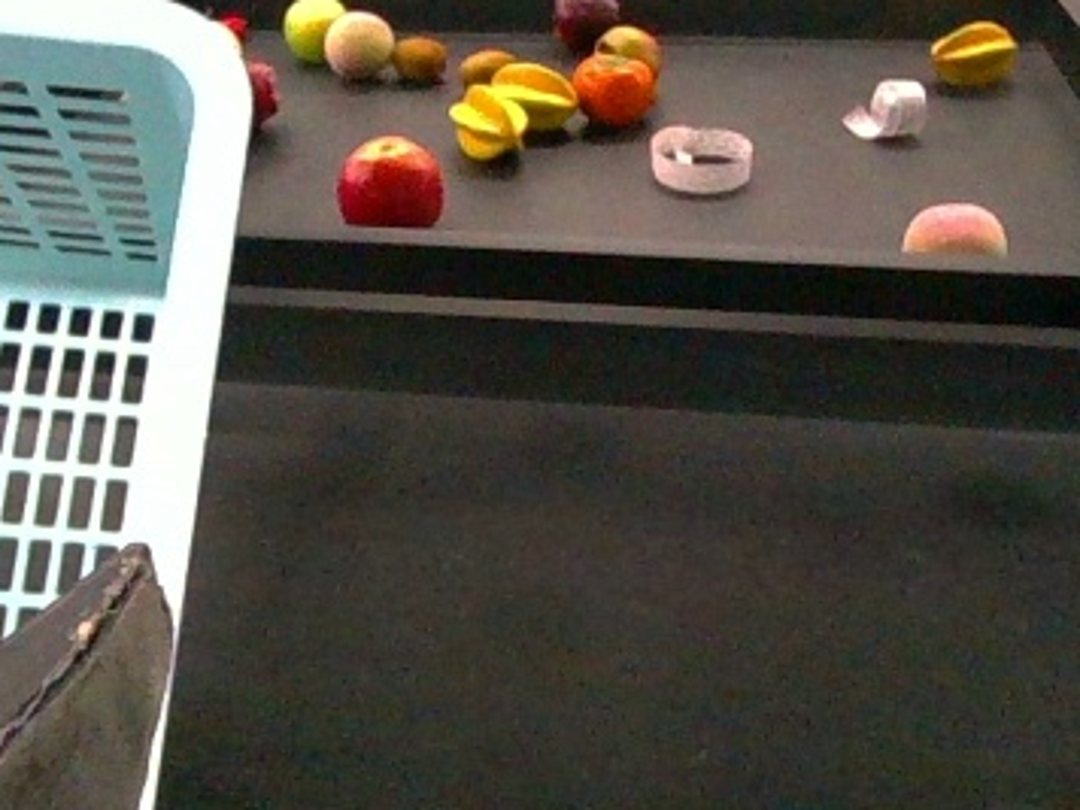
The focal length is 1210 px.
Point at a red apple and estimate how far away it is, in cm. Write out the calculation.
Position in the image: (386, 183)
Endpoints: (338, 183), (444, 183)
Apparent span = 444 - 338 = 106 px
True span: about 9.3 cm
Distance = focal length * true span / apparent span = 1210 * 9.3 / 106 = 106.2 cm
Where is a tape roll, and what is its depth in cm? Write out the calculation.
Position in the image: (702, 159)
Endpoints: (651, 158), (751, 167)
Apparent span = sqrt((751 - 651)^2 + (167 - 158)^2) = 100 px
True span: about 9.6 cm
Distance = focal length * true span / apparent span = 1210 * 9.6 / 100 = 116.2 cm
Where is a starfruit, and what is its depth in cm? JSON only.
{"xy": [972, 50], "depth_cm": 133.7}
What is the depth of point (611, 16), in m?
1.486
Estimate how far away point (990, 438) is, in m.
0.802
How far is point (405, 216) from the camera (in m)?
1.068
